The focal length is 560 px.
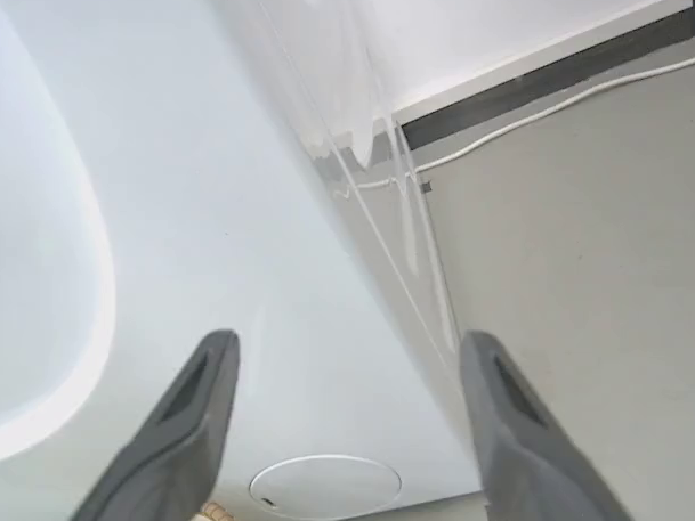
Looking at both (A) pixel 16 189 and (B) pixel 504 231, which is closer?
(A) pixel 16 189

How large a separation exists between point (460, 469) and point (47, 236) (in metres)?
0.31

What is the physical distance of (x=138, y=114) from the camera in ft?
0.66

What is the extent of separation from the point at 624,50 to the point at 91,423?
758 mm

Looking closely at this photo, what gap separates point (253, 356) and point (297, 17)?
7.08 inches

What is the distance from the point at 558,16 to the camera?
2.383 ft

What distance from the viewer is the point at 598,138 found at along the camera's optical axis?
698 mm

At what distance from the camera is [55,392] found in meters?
0.34

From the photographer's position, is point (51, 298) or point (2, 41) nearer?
point (2, 41)

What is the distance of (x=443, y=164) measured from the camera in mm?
796

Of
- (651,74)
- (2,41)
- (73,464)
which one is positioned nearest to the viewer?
(2,41)

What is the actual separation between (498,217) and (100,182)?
0.54 meters

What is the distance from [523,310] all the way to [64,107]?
1.564 feet

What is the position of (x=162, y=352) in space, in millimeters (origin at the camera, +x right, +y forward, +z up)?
(-99, 290, -49)

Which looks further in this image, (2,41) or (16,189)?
(16,189)

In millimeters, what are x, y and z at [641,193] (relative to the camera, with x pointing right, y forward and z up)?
(314, 613, 71)

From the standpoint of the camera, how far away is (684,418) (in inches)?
17.21

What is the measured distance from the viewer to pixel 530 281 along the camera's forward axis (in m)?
0.59

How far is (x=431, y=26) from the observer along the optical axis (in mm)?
732

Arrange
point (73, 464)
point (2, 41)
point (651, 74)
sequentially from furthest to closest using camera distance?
point (651, 74) > point (73, 464) > point (2, 41)

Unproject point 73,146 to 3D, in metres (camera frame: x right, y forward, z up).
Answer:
(-0.103, 0.209, 0.043)

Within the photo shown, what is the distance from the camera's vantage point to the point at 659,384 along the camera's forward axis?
463 millimetres

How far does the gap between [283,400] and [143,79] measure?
0.20 meters
